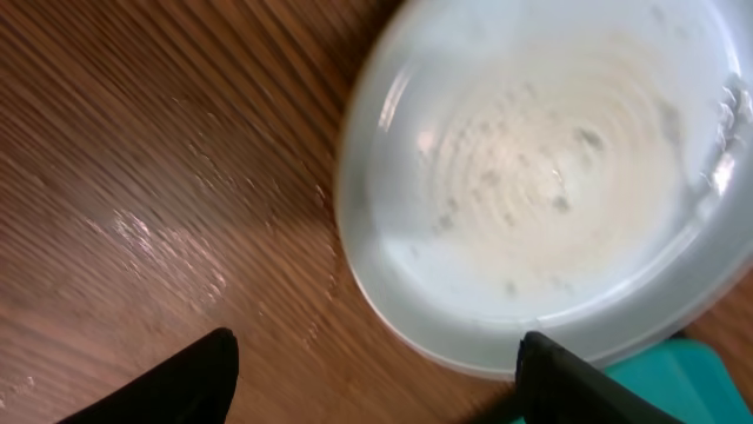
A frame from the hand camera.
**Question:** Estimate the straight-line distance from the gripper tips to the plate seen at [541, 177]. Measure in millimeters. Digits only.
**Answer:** 113

